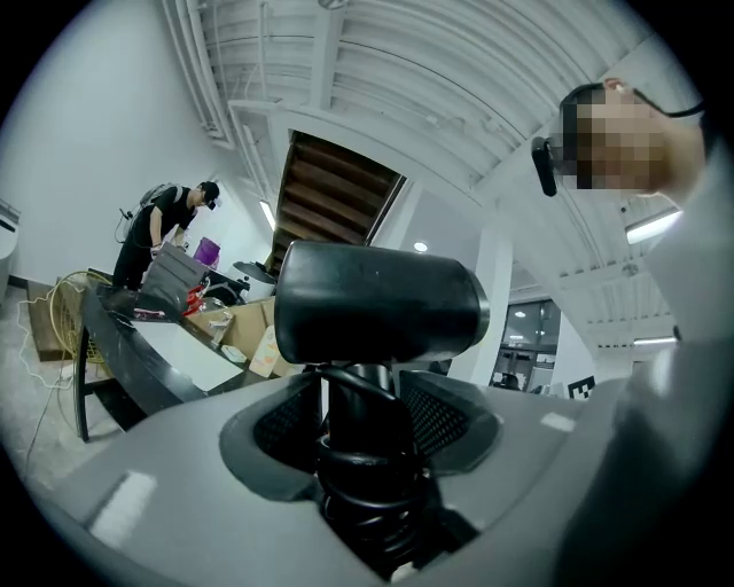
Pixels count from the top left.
> What's the camera depth reading for point (258, 178)?
Options: 2.22 m | 4.30 m
2.22 m
> What's the camera depth reading for point (258, 209)?
Options: 1.42 m | 2.16 m | 3.28 m | 5.00 m
3.28 m
> What's the camera depth reading for point (275, 226)?
Options: 2.24 m | 4.68 m | 9.79 m | 20.47 m
2.24 m
